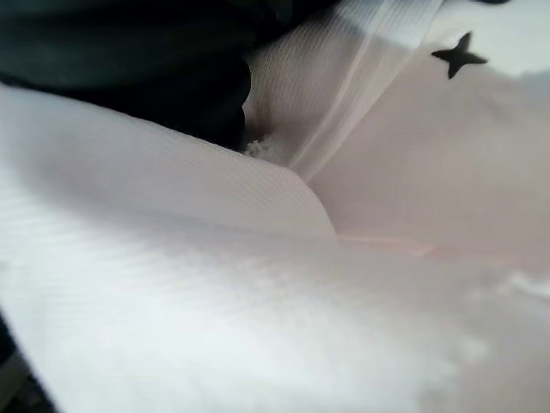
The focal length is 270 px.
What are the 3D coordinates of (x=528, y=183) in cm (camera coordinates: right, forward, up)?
(9.4, 9.5, 1.2)

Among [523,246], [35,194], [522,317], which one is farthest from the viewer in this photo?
[523,246]

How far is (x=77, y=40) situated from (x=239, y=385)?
60 millimetres

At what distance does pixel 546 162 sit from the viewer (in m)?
0.094

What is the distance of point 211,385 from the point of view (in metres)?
0.042

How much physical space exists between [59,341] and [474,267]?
0.307 feet

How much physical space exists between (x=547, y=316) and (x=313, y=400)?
7.5cm

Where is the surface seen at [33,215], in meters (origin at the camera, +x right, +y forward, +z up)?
(-0.034, 0.039, 0.000)

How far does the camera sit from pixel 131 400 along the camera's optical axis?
43 mm

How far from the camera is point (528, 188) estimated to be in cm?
9.5

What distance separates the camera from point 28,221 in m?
0.039

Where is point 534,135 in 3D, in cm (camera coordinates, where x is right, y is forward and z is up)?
(9.6, 9.5, 3.0)

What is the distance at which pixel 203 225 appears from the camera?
0.048m

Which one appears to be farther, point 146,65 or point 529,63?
point 529,63

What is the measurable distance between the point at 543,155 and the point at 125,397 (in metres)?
0.140

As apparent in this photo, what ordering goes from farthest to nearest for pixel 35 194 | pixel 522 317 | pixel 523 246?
pixel 523 246
pixel 522 317
pixel 35 194

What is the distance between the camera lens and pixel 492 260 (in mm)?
92

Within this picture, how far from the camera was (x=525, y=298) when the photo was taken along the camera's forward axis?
0.069 m

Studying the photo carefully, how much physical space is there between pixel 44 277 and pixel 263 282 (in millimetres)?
33

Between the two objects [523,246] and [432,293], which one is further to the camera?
[523,246]

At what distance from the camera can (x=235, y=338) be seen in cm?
4.1

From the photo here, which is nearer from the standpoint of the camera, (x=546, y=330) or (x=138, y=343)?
(x=138, y=343)

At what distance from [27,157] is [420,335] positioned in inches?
2.70
